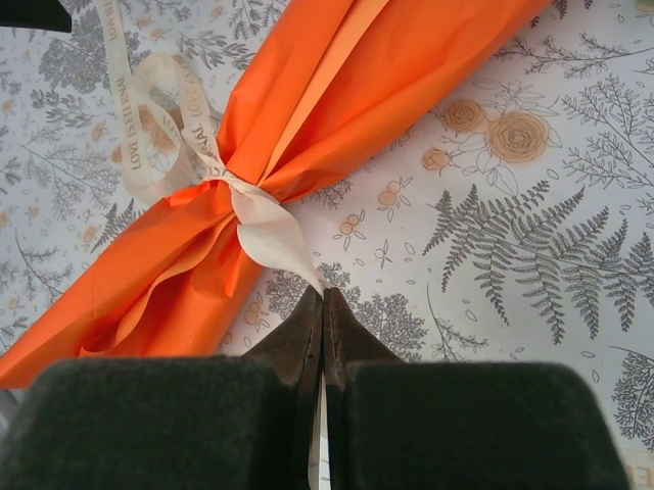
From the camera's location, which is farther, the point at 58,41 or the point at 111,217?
the point at 58,41

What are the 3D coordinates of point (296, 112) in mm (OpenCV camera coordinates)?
(-21, -85, 261)

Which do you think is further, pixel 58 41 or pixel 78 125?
pixel 58 41

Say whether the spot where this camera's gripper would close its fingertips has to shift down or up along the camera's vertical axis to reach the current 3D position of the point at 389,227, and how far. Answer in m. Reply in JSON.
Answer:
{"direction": "up", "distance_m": 0.031}

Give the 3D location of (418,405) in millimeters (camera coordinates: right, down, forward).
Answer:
(7, 13, 32)

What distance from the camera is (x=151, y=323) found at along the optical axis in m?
0.253

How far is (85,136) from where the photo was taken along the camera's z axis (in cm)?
39.8

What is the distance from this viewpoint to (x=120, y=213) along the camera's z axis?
1.178 feet

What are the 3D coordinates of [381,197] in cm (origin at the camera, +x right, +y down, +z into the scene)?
(3.8, -3.4, 29.4)

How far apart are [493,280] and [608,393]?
3.44 inches

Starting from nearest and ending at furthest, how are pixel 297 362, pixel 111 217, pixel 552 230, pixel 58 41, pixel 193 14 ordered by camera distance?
pixel 297 362, pixel 552 230, pixel 111 217, pixel 193 14, pixel 58 41

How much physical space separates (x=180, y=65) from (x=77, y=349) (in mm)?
273

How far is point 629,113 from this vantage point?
262mm

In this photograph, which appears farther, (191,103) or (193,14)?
(193,14)

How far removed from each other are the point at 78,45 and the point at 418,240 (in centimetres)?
43.4

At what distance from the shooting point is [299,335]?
9.5 cm

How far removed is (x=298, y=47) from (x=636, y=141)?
8.99 inches

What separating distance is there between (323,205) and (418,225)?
7.3 centimetres

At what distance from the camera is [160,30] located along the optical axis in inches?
16.12

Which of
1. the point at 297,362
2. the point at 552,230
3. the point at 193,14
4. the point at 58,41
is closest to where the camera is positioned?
the point at 297,362

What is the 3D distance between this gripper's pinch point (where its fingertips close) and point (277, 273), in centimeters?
15.9

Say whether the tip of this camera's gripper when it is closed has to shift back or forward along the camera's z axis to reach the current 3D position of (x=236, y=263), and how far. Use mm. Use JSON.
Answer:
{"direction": "forward", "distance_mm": 111}

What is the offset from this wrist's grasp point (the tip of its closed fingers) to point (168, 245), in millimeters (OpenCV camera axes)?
(-97, -18, 97)

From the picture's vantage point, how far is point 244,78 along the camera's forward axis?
29.0 centimetres

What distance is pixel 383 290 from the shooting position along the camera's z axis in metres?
0.276

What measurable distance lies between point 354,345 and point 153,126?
0.359 metres

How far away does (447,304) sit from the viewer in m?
0.262
